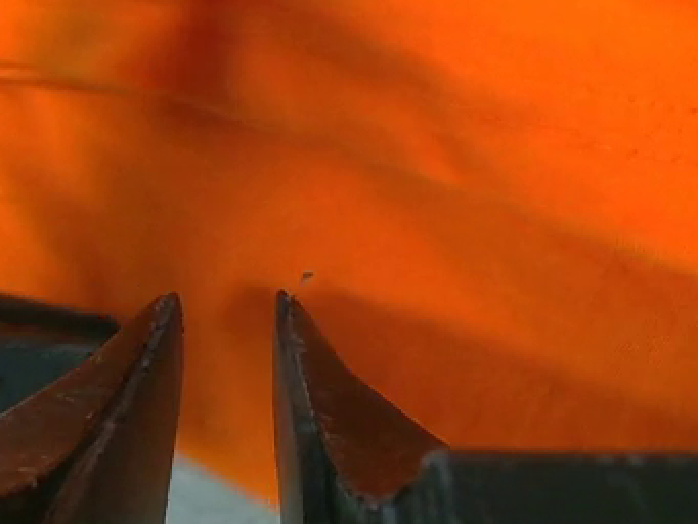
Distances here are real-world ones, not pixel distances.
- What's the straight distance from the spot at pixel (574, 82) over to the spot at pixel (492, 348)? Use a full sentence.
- The spot at pixel (574, 82) and the spot at pixel (492, 348) are 5.3 cm apart.
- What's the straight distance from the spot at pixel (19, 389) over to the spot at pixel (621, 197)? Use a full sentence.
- The spot at pixel (19, 389) and the spot at pixel (621, 197) are 12.1 cm apart.
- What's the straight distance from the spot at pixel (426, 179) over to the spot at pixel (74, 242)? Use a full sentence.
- The spot at pixel (426, 179) and the spot at pixel (74, 242) are 9.1 cm apart.
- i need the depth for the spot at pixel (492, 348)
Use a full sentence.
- The camera sees the spot at pixel (492, 348) at a depth of 14.6 cm.
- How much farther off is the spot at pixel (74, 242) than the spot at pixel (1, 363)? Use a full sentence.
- Behind the spot at pixel (1, 363), at a greater camera distance, sits the spot at pixel (74, 242), by 3.3 cm.
